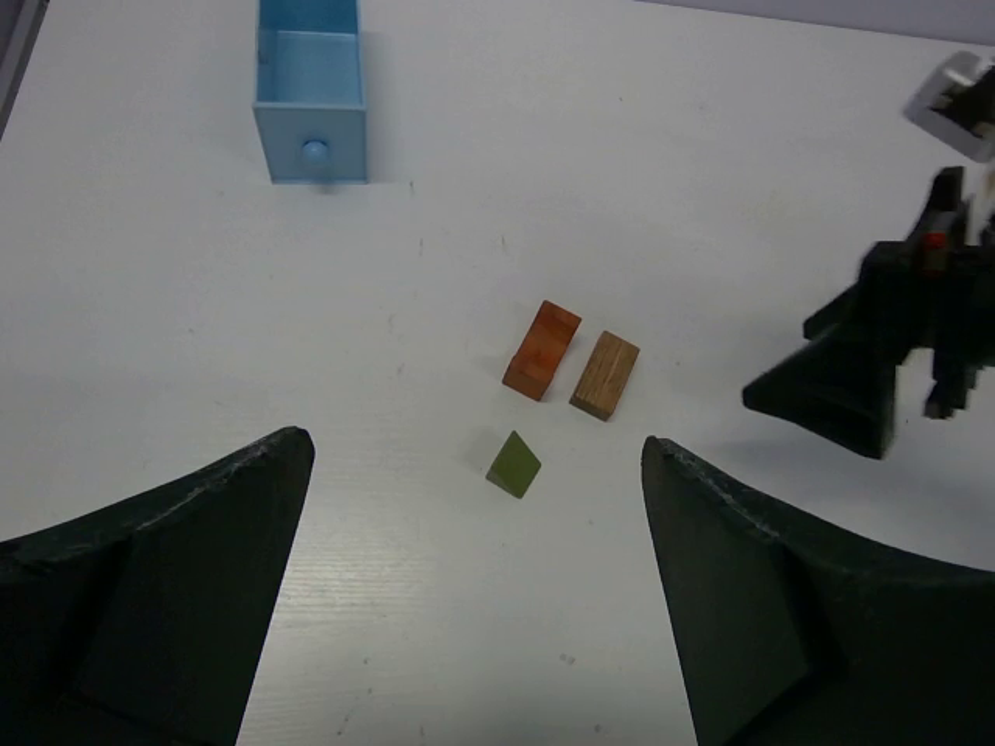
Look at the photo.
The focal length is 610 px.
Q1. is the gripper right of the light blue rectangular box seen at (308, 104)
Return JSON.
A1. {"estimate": true}

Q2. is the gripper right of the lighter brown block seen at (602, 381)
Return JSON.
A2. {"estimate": false}

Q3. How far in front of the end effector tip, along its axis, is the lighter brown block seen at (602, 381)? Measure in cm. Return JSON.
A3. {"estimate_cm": 18.7}

